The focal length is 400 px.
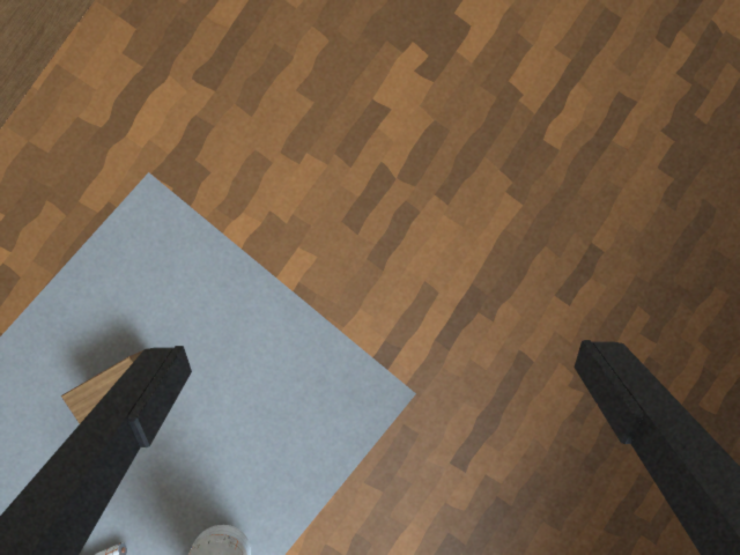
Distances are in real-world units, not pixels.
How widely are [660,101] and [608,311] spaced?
0.801ft

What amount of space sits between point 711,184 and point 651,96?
0.404ft

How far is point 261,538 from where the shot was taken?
41.6cm

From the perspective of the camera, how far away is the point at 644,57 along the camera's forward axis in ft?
1.486

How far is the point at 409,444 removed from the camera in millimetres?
431

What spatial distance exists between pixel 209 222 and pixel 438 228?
0.235 m

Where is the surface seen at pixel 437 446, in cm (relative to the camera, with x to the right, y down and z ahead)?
(7.3, 18.2, 43.5)

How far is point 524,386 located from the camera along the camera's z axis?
1.457 ft

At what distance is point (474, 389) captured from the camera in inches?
17.24

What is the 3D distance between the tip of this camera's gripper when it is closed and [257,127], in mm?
375

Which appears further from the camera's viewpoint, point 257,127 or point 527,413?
point 527,413

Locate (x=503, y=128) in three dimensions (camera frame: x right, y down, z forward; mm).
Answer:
(144, -160, 436)

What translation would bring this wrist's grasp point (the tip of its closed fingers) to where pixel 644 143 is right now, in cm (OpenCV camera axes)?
(30.6, -16.8, 36.0)

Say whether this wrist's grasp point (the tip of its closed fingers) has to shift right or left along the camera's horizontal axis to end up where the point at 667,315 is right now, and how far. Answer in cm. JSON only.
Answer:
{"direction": "right", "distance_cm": 33.7}

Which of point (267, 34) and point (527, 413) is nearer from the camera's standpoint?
point (267, 34)

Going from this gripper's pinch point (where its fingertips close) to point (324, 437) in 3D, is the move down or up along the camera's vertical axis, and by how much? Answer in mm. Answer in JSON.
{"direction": "down", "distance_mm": 148}

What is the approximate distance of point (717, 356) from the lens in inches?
18.48

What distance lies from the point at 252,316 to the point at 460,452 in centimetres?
26.5

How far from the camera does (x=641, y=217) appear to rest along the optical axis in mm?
456

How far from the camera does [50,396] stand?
0.391 metres

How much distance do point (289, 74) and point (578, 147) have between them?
1.049ft

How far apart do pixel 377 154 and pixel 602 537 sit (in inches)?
19.46

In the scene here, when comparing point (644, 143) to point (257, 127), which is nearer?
point (257, 127)

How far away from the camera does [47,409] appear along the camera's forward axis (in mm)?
391

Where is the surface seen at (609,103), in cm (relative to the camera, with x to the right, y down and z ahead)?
(26.6, -19.3, 44.9)
